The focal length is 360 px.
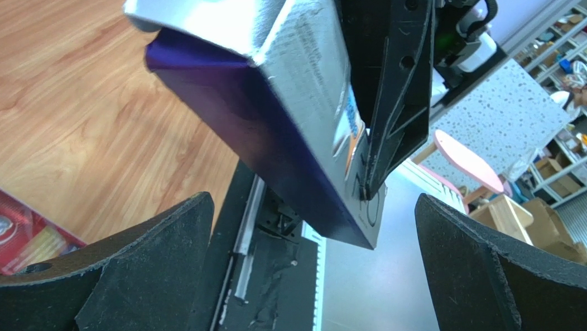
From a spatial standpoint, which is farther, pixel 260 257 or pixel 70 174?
pixel 260 257

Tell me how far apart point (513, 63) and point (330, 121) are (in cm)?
233.8

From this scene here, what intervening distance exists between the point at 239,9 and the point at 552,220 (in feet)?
11.970

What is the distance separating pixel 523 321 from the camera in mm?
72

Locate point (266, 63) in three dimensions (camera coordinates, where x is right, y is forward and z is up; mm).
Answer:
(-6, 87, 24)

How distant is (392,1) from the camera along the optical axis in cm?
19.9

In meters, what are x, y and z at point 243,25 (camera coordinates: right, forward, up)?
(-0.012, 0.087, 0.033)

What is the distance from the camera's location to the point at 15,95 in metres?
0.403

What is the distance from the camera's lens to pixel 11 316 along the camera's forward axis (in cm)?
5.4

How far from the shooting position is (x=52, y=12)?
0.506 m

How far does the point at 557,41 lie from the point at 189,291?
5.083m

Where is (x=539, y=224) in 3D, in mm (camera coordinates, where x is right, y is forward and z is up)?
(2088, 2943, -501)

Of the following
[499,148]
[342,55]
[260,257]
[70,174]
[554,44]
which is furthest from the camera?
[554,44]

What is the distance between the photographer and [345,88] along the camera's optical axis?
146mm

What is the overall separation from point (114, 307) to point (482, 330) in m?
0.087

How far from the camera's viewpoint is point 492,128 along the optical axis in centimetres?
226.1

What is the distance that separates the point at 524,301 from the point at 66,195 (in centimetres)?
40.5

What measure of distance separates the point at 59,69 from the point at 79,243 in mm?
258

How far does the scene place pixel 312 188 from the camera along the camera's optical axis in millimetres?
156

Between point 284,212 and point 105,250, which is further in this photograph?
point 284,212

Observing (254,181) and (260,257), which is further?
(254,181)

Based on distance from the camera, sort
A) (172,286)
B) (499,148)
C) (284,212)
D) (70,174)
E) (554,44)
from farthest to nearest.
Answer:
(554,44), (499,148), (284,212), (70,174), (172,286)

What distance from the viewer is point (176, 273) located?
0.375 feet
